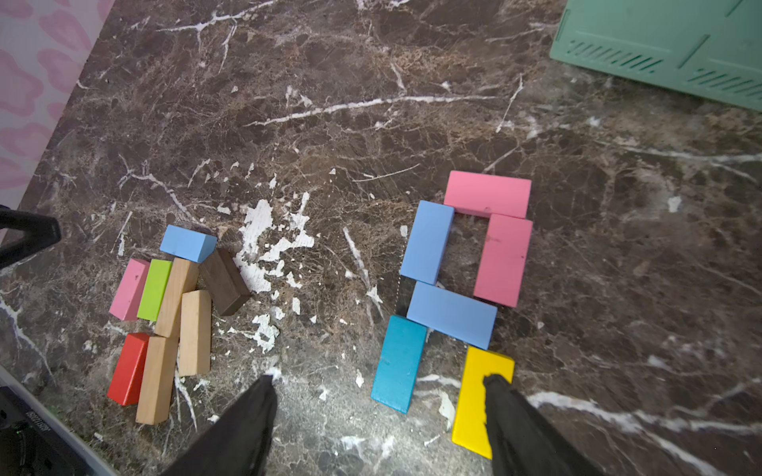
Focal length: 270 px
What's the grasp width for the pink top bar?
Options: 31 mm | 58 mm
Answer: 31 mm
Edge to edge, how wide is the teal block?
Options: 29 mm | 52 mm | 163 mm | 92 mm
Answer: 29 mm
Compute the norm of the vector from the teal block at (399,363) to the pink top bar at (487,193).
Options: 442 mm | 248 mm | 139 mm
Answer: 139 mm
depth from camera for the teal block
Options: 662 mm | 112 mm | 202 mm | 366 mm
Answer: 202 mm
